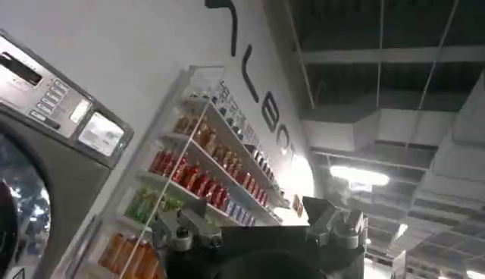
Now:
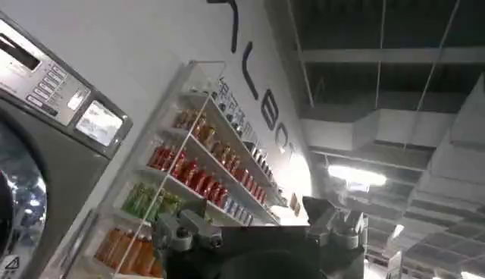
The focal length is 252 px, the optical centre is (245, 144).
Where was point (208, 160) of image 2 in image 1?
[210, 164]
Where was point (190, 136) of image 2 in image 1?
[191, 141]
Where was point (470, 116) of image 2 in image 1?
[471, 114]
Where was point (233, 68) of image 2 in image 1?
[232, 72]
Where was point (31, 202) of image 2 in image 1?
[35, 211]
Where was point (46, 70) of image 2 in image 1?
[48, 85]
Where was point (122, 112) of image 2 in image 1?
[123, 122]
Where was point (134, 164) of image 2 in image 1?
[136, 171]
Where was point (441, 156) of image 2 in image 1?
[444, 155]
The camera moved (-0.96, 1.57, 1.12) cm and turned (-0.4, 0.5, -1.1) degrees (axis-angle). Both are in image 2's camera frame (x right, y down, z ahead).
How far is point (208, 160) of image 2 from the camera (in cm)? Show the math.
Match in image 1: (210, 164)
Lens distortion: small
With the camera's turn undone = (210, 164) rotated by (0.4, -0.5, 1.1) degrees = (207, 162)
Parallax in y = 162 - 160 = 2 px, too small to triangulate
Depth by eye ≈ 206.8 cm
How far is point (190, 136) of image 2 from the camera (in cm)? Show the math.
Match in image 1: (191, 141)
Lens distortion: small
With the camera's turn undone = (191, 141) rotated by (0.4, -0.5, 1.1) degrees = (189, 138)
Parallax in y = 138 - 136 = 2 px, too small to triangulate
Depth by eye ≈ 177.0 cm
